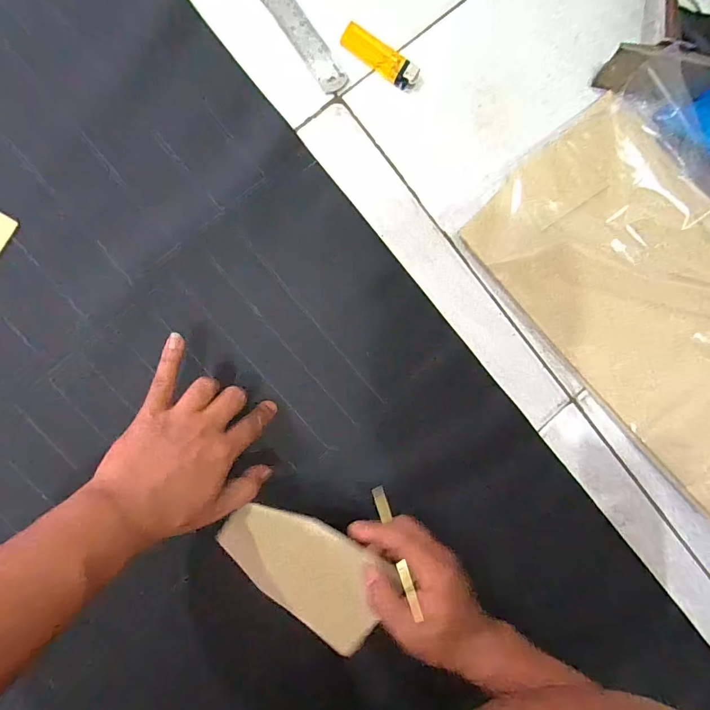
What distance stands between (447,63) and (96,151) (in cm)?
35.4

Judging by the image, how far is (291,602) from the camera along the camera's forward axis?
38.1 cm

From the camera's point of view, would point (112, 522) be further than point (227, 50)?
No

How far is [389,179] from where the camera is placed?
0.409 meters

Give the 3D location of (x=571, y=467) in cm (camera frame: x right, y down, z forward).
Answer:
(24.0, 12.4, 45.2)

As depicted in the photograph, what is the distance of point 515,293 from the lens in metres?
0.440

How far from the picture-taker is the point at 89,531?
0.251m

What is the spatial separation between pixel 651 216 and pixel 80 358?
1.876ft

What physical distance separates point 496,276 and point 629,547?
0.348 meters

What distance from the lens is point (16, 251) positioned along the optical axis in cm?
36.5

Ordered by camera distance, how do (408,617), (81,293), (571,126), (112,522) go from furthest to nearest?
(571,126) > (81,293) > (408,617) > (112,522)

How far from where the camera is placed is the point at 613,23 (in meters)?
0.442

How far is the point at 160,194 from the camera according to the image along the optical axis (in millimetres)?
376

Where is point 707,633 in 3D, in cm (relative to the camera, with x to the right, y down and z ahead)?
(42.2, 33.3, 48.8)

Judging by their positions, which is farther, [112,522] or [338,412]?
[338,412]

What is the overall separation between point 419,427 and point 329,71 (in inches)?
14.34

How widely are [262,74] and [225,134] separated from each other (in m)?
0.068

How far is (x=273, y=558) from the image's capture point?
0.373 m

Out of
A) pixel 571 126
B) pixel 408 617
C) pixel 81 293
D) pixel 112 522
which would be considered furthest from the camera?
pixel 571 126

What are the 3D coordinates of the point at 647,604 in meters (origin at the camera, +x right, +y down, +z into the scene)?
(0.342, 0.292, 0.477)

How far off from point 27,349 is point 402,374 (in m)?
0.349

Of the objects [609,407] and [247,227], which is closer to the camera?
[247,227]

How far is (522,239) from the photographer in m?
0.425
